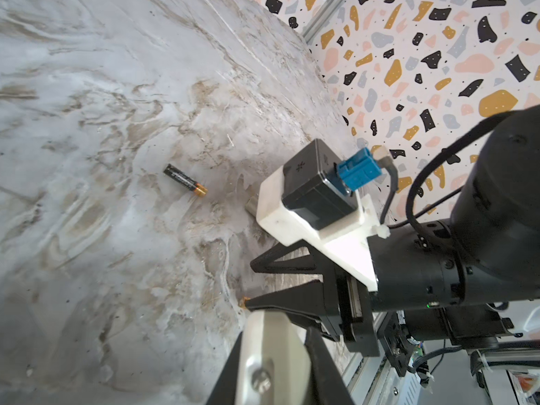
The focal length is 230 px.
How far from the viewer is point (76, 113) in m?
0.20

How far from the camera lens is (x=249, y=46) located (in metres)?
0.46

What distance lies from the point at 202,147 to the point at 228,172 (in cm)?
4.0

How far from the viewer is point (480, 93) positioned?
558mm

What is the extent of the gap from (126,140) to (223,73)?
0.684 ft

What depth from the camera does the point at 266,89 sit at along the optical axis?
0.44m

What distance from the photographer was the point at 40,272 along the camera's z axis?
144mm

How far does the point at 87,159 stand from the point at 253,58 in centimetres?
36.6

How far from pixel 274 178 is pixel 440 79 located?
0.70 m

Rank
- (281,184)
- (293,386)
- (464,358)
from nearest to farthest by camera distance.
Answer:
(293,386) < (281,184) < (464,358)

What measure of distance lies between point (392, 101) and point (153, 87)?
65.2 cm

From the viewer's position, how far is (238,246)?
0.821 ft

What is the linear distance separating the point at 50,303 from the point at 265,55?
51.4cm

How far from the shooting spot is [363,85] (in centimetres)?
71.7

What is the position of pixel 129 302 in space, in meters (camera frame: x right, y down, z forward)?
(-0.100, 0.067, 0.167)

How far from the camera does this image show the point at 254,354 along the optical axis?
6.3 centimetres

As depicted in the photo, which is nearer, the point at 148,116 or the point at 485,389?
the point at 148,116

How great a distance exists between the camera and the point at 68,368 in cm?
13.4

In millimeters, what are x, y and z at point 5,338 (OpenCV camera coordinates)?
(-141, 68, 125)

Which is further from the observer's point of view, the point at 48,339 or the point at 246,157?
the point at 246,157

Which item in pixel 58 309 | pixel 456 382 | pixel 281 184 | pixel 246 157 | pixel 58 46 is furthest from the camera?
pixel 456 382

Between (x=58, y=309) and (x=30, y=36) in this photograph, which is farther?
(x=30, y=36)

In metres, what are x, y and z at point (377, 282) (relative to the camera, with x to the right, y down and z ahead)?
(0.074, 0.052, 0.156)
